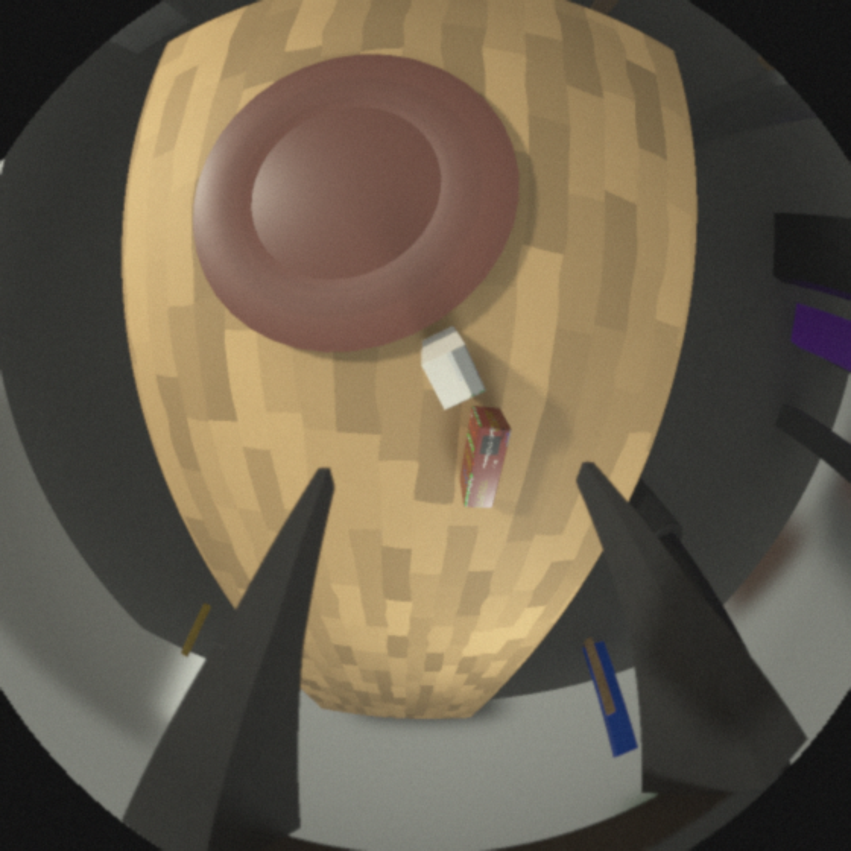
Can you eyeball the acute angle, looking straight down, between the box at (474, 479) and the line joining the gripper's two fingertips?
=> 85°
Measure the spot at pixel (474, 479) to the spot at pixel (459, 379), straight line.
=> 97 mm
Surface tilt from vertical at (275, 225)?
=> 90°
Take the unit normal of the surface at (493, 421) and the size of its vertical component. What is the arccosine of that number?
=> 88°
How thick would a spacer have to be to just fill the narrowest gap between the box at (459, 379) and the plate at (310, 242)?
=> 9 mm
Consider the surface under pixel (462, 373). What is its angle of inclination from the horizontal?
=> 0°
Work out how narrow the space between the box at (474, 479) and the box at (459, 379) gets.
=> 36 mm
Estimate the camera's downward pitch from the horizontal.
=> 64°
